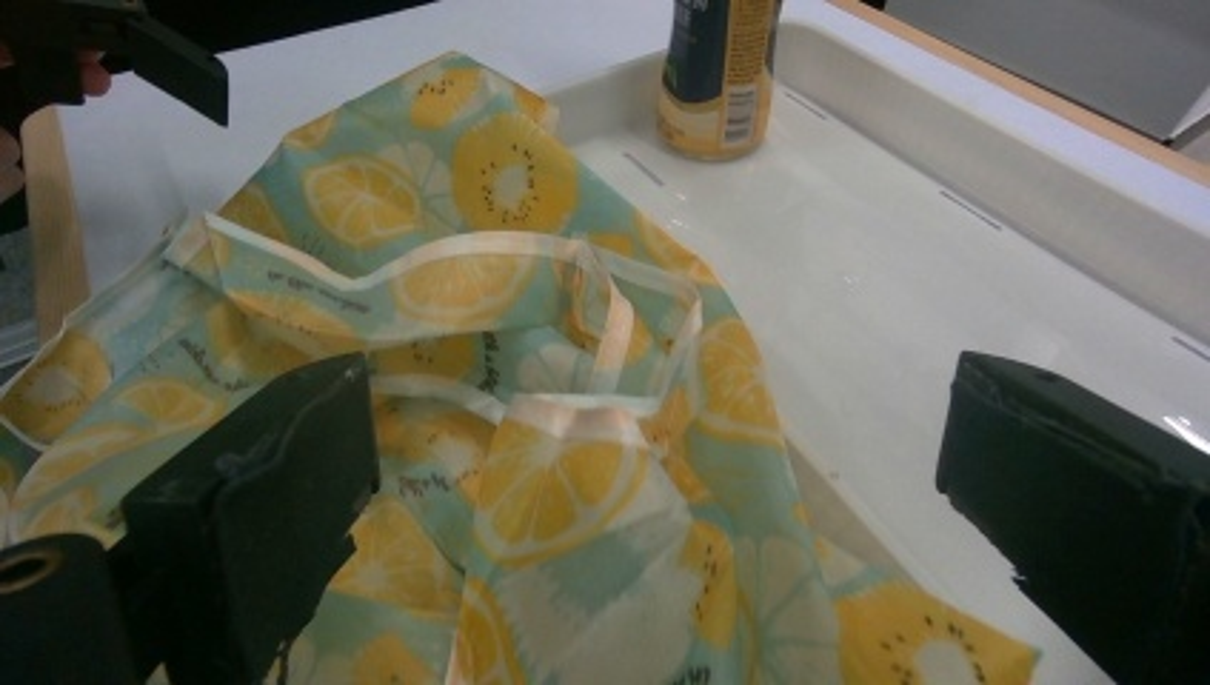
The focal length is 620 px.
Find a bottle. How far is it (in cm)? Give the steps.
Location: (720, 72)
Edges: (663, 72), (768, 82)
Apparent span = sqrt((768 - 663)**2 + (82 - 72)**2) = 105 px
Physical span ~ 5.2 cm
Distance from the camera = focal length * physical span / apparent span = 620 * 5.2 / 105 = 30.7 cm
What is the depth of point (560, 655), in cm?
11.3
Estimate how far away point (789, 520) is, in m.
0.13
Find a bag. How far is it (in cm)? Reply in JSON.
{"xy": [472, 398], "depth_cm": 21.5}
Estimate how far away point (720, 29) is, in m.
0.28
